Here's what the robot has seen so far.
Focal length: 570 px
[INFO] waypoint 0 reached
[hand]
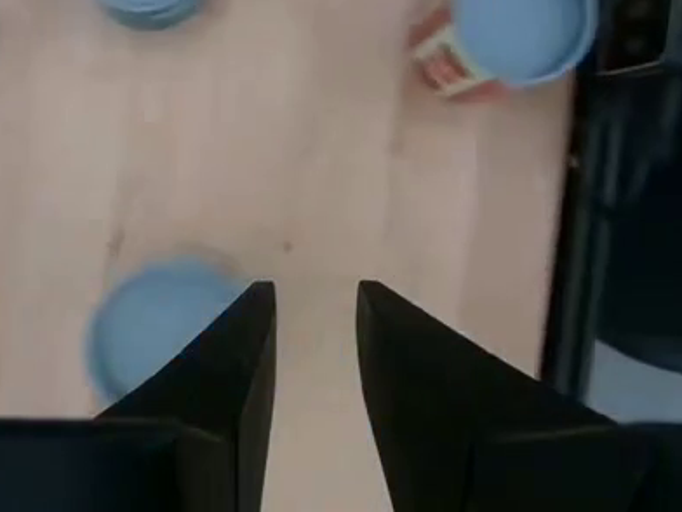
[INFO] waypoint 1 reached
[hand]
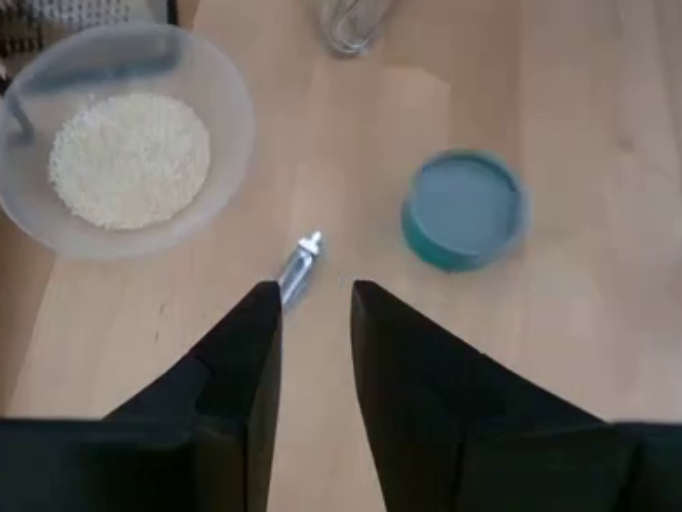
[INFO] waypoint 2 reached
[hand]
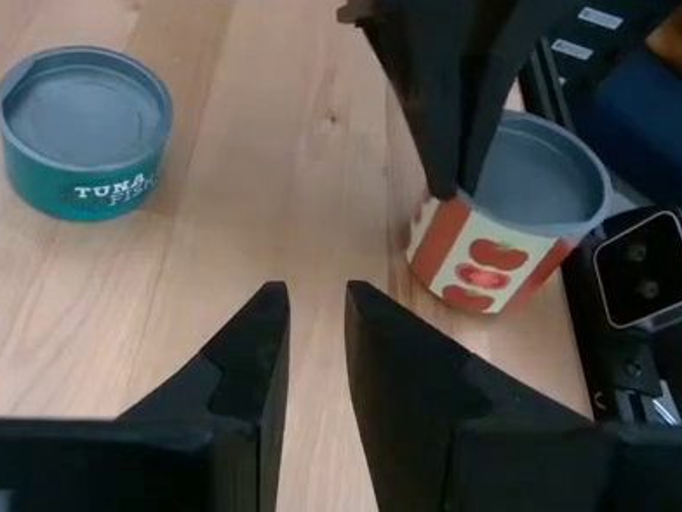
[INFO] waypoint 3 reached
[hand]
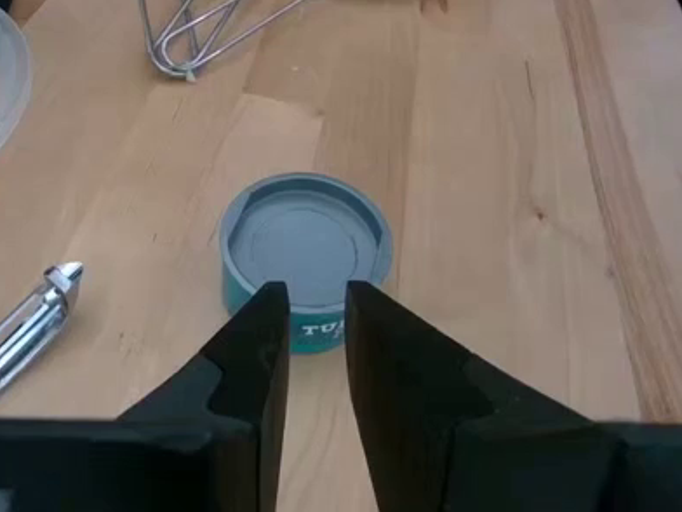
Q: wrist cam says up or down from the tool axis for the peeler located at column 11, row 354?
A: down
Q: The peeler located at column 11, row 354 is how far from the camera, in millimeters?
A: about 200 millimeters
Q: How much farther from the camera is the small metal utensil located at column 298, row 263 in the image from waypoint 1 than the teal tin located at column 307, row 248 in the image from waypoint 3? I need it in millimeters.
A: 106 millimeters
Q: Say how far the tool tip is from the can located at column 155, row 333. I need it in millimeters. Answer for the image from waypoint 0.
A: about 117 millimeters
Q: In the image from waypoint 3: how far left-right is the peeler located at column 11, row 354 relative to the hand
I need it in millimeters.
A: left by 99 millimeters
